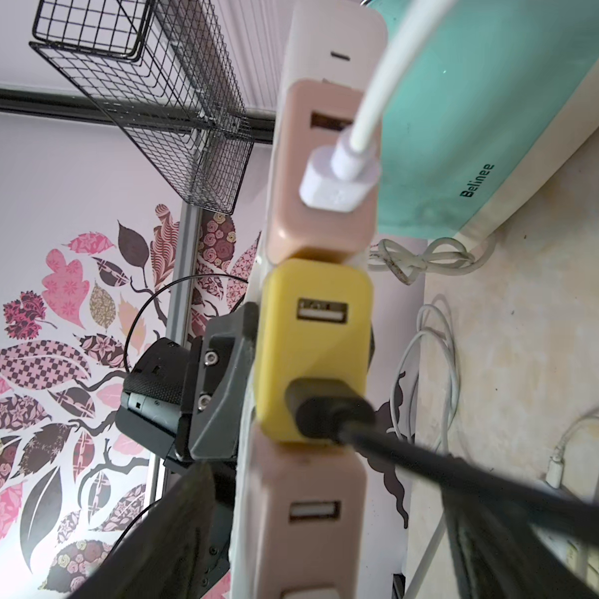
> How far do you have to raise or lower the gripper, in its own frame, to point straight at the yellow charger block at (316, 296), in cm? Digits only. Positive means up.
5.0
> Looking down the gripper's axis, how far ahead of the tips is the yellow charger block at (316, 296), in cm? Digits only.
1.0
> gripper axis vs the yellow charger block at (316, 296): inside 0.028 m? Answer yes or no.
No.
